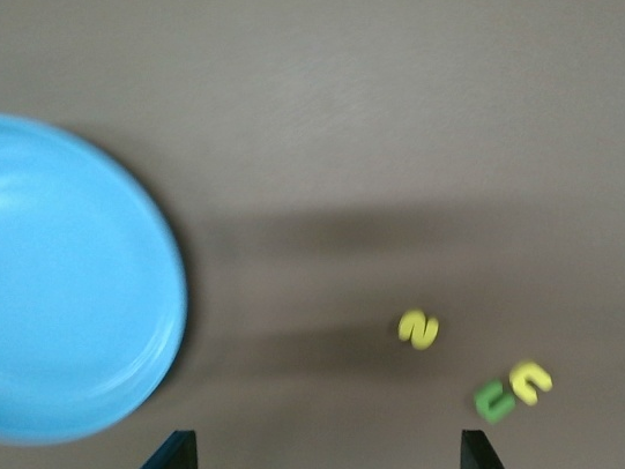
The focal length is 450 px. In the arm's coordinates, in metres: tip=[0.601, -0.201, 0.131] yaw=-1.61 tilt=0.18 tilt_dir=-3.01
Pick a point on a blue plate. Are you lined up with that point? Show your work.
Blue plate: at (86, 299)
Where the gripper would land: (335, 308)
Offset right in the picture ≈ -0.159 m
Offset up in the picture ≈ 0.014 m
Picture right, in the arm's axes = (cos(yaw), sin(yaw)) = (cos(-1.61), sin(-1.61)) = (-0.039, -0.999)
Picture up, in the arm's axes = (-sin(yaw), cos(yaw)) = (0.999, -0.039)
Move = offset right · picture right + offset up · picture up = -0.159 · (-0.039, -0.999) + 0.014 · (0.999, -0.039) = (0.020, 0.158) m
New position = tip + move = (0.601, -0.201) + (0.020, 0.158) = (0.621, -0.043) m
Distance to move = √(0.020² + 0.158²) = 0.159 m
Lined up (within 0.02 m)? 0.159 ≥ 0.02, so no
